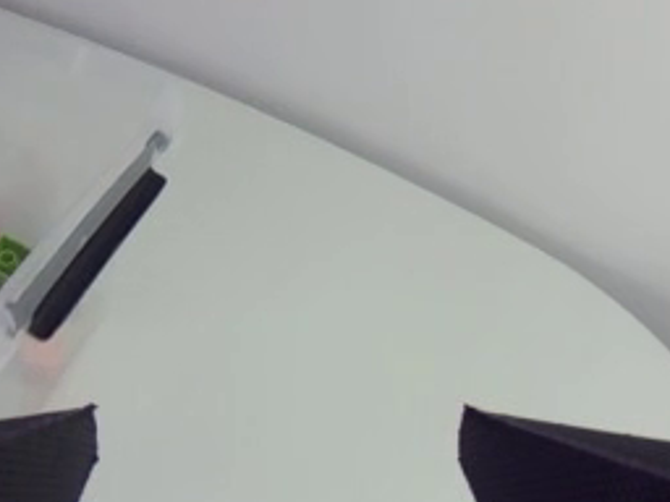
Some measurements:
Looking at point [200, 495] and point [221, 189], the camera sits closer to point [200, 495].
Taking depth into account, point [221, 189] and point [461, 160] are 0.241 metres apart.
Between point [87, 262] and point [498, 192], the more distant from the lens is point [498, 192].
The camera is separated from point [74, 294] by 0.216 metres.
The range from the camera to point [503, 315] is 0.517 metres.
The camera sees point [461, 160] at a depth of 0.582 metres.
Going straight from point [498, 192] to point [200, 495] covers 0.416 metres.
